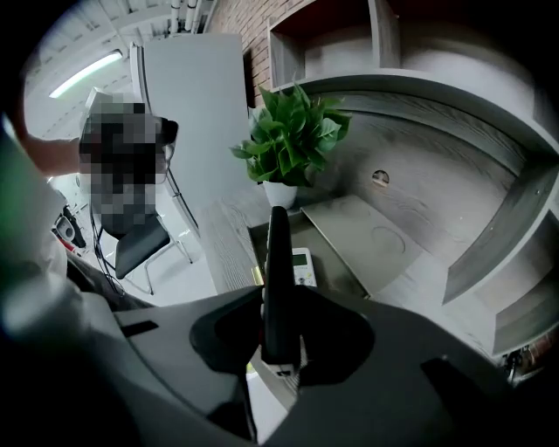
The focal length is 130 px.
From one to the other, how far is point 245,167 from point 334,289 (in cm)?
83.3

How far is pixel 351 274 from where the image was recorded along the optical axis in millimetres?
230

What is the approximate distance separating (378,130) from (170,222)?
7.415 feet

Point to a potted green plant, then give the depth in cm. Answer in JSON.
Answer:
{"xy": [293, 145], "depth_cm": 18.2}

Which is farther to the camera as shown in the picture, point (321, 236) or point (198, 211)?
point (198, 211)

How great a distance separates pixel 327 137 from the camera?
18.5 centimetres

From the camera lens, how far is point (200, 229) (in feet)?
1.172

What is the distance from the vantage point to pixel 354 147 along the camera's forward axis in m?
0.333

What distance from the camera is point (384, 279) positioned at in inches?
6.76

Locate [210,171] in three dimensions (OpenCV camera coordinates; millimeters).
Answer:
(-416, -300, 690)

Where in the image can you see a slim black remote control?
(277, 250)

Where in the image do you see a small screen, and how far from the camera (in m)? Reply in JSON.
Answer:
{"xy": [300, 259], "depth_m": 0.241}

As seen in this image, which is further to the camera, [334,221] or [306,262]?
[334,221]

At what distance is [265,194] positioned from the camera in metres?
0.479

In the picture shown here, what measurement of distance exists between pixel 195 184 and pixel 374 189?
0.855m

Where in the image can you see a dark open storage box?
(255, 237)

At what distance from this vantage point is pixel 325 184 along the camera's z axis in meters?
0.488

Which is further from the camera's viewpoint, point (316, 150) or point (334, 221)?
point (334, 221)

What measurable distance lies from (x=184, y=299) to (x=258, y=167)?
116.5 centimetres

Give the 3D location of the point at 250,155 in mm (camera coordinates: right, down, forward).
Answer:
(-76, -160, 290)

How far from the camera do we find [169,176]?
1.832ft
